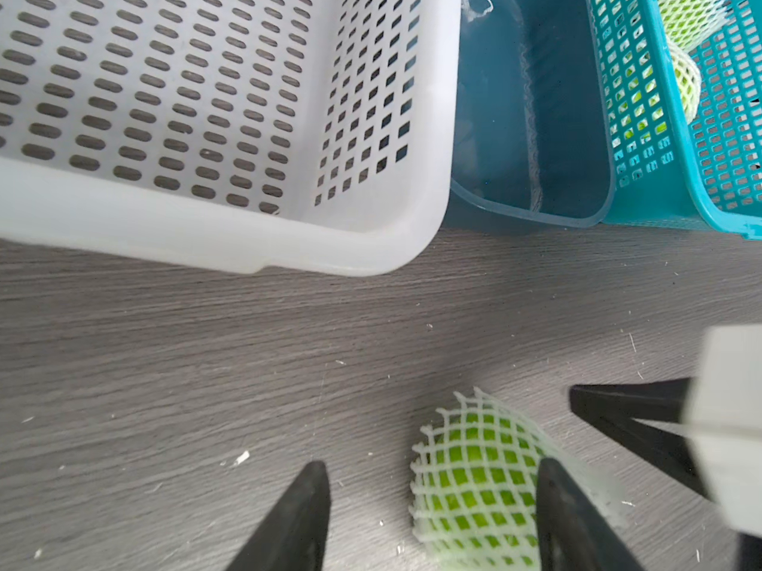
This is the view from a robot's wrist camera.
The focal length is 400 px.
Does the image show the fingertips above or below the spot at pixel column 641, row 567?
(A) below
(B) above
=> (B)
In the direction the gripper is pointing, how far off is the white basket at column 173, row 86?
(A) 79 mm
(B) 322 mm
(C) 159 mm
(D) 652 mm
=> (C)
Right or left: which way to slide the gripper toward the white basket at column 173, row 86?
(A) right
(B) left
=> (B)
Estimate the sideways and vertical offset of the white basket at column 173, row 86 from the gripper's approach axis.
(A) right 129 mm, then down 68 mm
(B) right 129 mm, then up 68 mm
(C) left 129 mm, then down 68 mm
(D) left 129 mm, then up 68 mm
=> (D)
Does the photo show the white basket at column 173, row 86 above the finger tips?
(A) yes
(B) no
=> (A)
